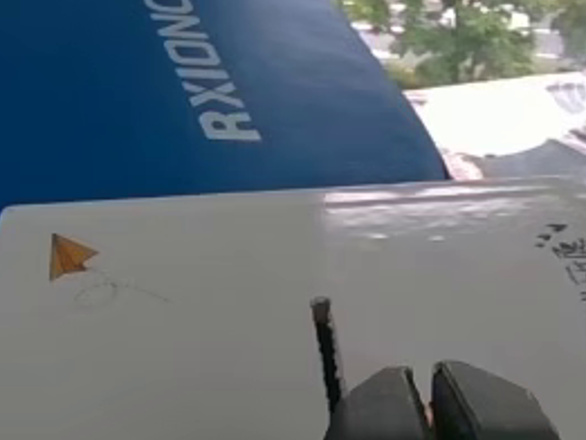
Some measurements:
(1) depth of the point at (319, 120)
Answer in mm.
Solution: 280 millimeters
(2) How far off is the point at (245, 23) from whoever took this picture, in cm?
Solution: 30.8 centimeters
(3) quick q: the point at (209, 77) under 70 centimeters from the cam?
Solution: Yes
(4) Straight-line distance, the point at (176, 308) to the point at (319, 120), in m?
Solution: 0.141 meters
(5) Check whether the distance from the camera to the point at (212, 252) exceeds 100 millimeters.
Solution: Yes
